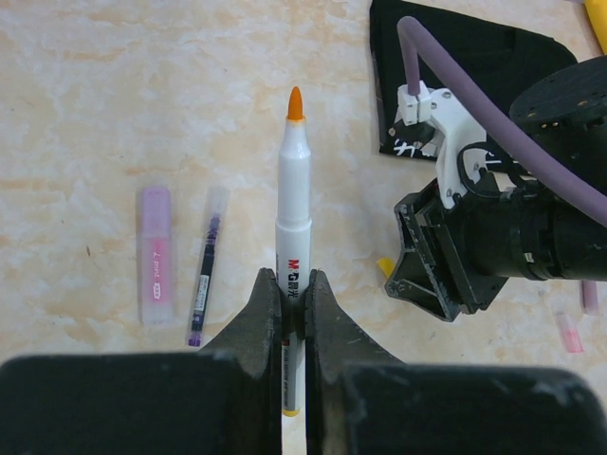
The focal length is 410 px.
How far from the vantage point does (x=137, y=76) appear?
40.4 centimetres

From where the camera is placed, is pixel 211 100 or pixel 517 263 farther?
pixel 211 100

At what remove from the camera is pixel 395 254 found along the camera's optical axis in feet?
1.331

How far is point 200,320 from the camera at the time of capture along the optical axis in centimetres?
33.4

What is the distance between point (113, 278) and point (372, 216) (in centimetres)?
24.5

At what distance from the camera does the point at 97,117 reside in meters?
0.380

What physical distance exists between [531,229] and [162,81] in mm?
356

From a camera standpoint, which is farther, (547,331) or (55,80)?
(547,331)

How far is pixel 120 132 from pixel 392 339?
0.317 meters

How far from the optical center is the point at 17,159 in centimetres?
34.9

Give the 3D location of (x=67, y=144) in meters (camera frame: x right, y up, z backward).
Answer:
(-0.213, 0.075, -0.364)

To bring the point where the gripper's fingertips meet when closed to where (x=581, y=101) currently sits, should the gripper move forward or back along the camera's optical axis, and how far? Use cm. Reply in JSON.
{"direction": "forward", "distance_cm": 3.3}

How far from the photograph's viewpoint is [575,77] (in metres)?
0.199

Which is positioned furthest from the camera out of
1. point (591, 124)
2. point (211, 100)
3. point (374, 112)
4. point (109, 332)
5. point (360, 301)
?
point (374, 112)

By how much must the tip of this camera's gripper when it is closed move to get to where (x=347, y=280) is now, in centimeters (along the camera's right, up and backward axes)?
(4.3, -3.0, -23.6)

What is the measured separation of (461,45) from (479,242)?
0.329 metres

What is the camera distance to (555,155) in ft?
0.642

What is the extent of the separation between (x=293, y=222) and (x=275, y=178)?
11.73 inches

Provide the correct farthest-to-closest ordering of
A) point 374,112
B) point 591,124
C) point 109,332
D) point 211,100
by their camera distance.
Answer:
point 374,112, point 211,100, point 109,332, point 591,124

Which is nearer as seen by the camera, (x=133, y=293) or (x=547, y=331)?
(x=133, y=293)

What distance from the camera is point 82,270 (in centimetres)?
33.2

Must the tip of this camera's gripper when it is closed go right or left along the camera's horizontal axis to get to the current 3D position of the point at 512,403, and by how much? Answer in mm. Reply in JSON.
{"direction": "right", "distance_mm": 19}

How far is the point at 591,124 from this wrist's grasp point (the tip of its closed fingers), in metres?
0.148

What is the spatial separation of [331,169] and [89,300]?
252 millimetres

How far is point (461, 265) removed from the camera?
276mm

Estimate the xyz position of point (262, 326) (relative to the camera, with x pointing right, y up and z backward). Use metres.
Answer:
(-0.009, -0.022, -0.092)

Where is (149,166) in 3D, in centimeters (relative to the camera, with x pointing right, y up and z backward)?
(-14.3, 5.6, -37.6)
